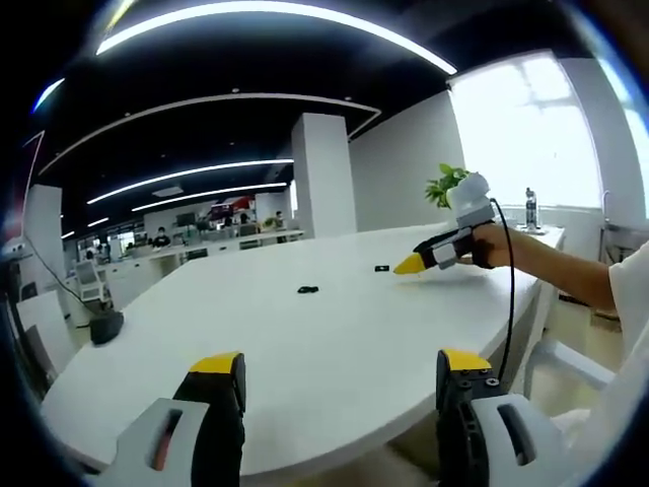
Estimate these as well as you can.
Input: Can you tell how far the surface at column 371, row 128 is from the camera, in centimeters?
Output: 346.1 cm
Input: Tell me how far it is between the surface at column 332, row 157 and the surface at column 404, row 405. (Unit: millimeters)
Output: 3337 mm
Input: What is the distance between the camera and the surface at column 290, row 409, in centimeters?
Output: 10.7 cm
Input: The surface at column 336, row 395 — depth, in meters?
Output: 0.118 m
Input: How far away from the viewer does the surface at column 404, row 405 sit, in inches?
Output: 4.0 in
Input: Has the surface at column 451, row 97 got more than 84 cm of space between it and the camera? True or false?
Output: true
